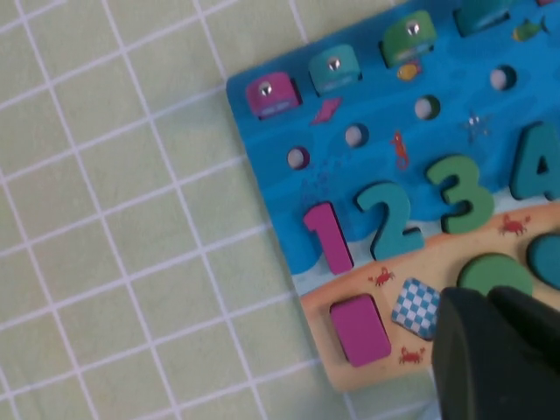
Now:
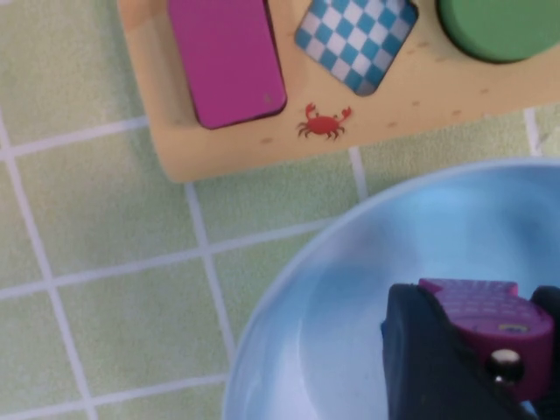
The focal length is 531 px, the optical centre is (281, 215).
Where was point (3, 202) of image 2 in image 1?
[250, 408]
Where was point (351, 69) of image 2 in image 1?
[420, 326]
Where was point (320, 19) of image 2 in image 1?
[401, 304]
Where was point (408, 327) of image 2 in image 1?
on the gripper
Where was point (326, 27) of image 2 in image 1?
[405, 308]
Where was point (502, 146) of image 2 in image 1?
hidden
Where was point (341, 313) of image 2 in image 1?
out of view
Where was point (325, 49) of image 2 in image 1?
[406, 318]
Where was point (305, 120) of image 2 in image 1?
[402, 355]
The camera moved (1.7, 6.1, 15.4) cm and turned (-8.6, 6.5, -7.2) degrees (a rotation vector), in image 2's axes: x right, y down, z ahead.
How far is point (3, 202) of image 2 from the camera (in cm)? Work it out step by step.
In image 1: (250, 408)
Lens distortion: small
With the camera's turn undone = (250, 408) rotated by (8.6, -6.5, 7.2) degrees = (173, 315)
Disparity in x = 173 − 3 = 170 px
Pixels from centre = 173 − 281 = -108 px
Depth = (focal length × move right − pixels from centre × move ahead) ÷ disparity = (531 × 1.7 − (-108) × 15.4) ÷ 170 = (902.7 − (-1663.2)) ÷ 170 = 2565.9 ÷ 170 = 15.1 cm
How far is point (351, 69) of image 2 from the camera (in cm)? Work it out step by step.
In image 1: (420, 326)
Lens distortion: small
With the camera's turn undone = (420, 326) rotated by (8.6, -6.5, 7.2) degrees = (346, 255)
Disparity in y = 255 − 69 = 186 px
Pixels from centre = 255 − 215 = 40 px
Depth = (focal length × move down − pixels from centre × move ahead) ÷ disparity = (531 × 6.1 − 40 × 15.4) ÷ 186 = (3239.1 − 616) ÷ 186 = 2623.1 ÷ 186 = 14.1 cm
